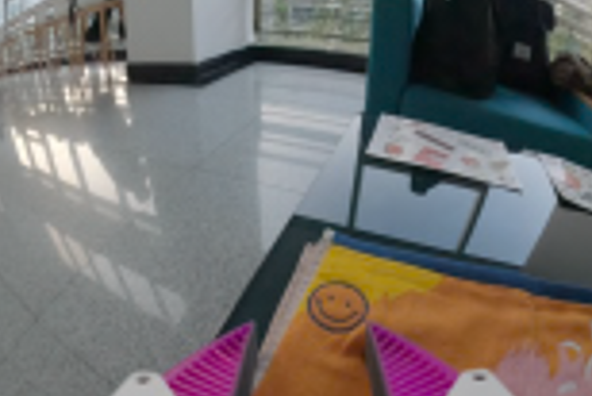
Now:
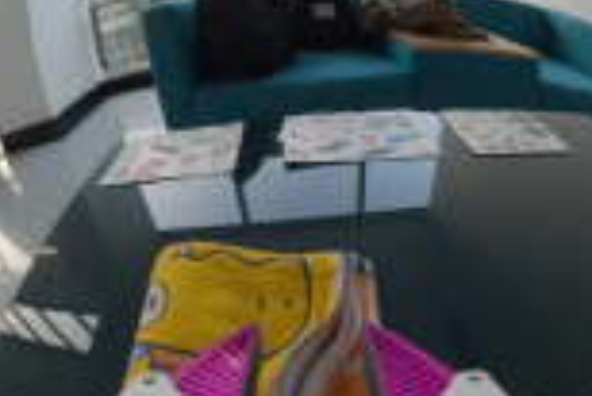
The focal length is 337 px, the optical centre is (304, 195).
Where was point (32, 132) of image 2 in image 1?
[166, 71]
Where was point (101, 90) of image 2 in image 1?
[248, 53]
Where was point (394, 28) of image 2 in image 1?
[583, 92]
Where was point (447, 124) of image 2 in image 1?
out of view
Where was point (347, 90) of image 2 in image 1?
[547, 138]
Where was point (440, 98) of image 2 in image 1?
out of view
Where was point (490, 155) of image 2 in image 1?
out of view
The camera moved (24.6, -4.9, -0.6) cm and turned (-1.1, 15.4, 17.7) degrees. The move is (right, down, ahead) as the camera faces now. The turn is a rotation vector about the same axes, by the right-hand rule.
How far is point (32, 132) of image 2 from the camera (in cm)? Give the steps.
Same point in image 1: (166, 71)
Lens distortion: too large to triangulate
Depth ≈ 192.4 cm
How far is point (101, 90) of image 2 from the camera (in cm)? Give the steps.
Same point in image 1: (248, 53)
Lens distortion: too large to triangulate
Depth ≈ 252.6 cm
